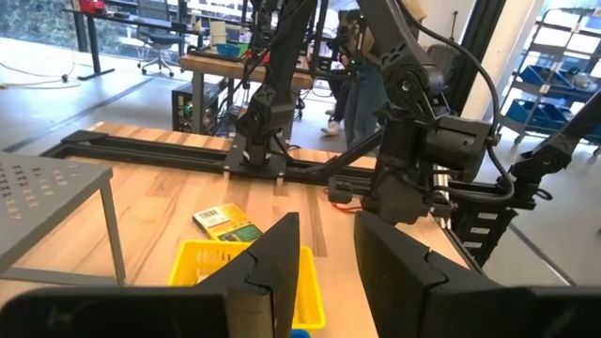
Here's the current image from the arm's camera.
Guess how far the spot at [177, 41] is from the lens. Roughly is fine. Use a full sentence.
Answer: The photo places the spot at [177, 41] at a depth of 3.9 m.
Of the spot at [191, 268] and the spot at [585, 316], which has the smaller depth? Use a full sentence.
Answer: When the spot at [191, 268] and the spot at [585, 316] are compared by distance to the camera, the closer is the spot at [585, 316].
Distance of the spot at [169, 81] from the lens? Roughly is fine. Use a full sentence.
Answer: The camera is separated from the spot at [169, 81] by 4.3 m.
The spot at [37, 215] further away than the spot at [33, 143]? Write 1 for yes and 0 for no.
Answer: 0
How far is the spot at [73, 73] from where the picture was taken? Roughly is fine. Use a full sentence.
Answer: Relative to the camera, the spot at [73, 73] sits at a depth of 3.8 m.
